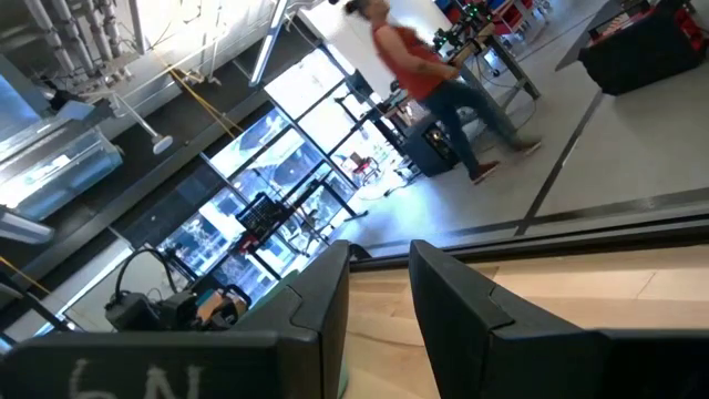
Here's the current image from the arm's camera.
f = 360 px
The point at (180, 73) closer than the point at (638, 115)? (Y/N)
Answer: N
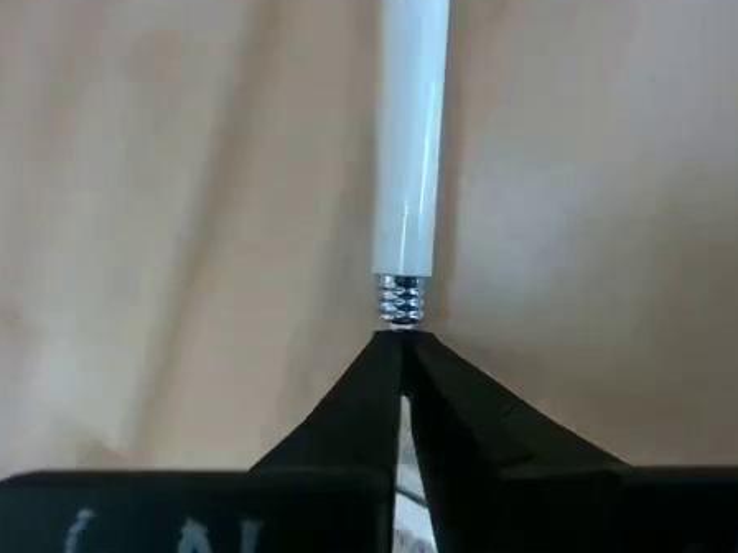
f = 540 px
The point at (257, 241) closer than the point at (22, 333)? (Y/N)
Answer: Y
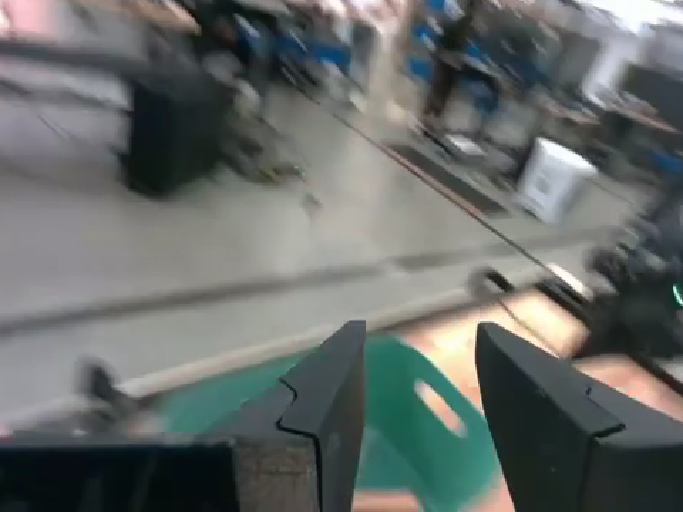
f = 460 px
The point at (106, 258) closer than the point at (380, 273)? (Y/N)
Answer: Y
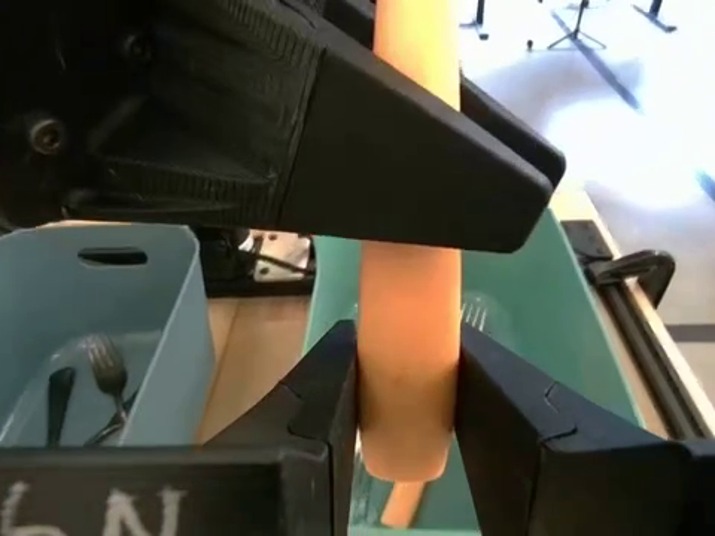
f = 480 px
The point at (234, 282) closer than the point at (580, 352)? (Y/N)
Answer: N
